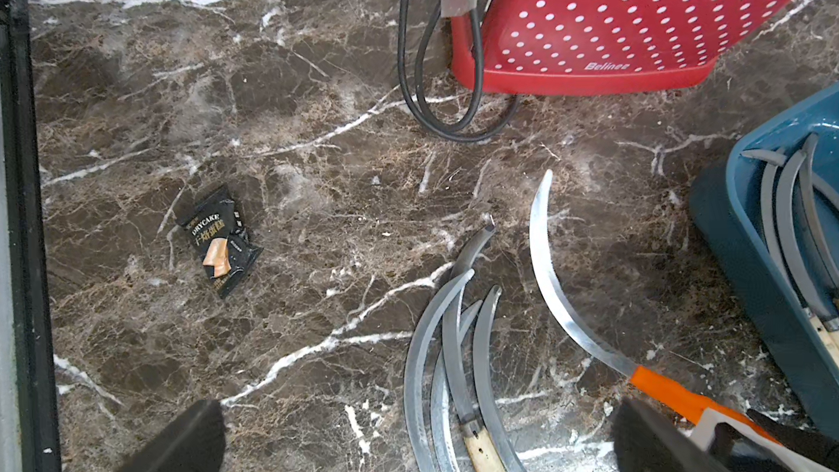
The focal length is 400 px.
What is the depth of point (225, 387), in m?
0.33
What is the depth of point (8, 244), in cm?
38.6
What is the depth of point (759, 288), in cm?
34.3
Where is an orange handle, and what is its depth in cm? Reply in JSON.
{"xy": [659, 387], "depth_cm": 30.6}
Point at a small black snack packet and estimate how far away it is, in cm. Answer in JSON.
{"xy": [218, 229], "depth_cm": 34.1}
